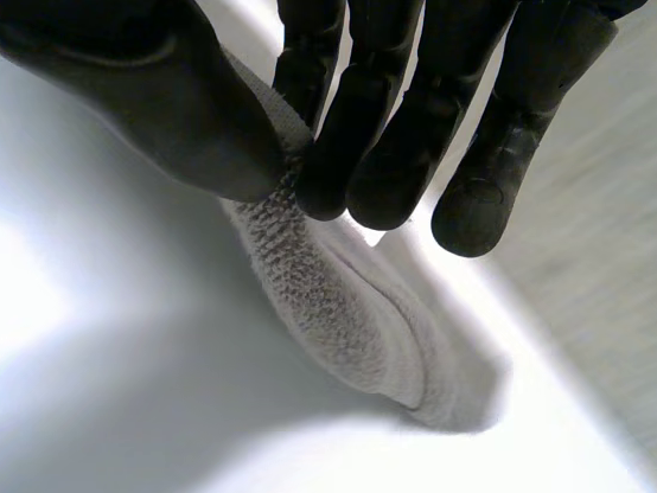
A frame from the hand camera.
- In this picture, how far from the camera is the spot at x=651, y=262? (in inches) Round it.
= 22
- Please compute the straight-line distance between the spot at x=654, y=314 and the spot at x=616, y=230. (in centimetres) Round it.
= 11
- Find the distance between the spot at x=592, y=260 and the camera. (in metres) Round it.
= 0.59
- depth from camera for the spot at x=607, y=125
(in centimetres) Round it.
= 57
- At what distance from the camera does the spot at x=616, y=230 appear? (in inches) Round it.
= 23
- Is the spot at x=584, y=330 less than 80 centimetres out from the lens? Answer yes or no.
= yes
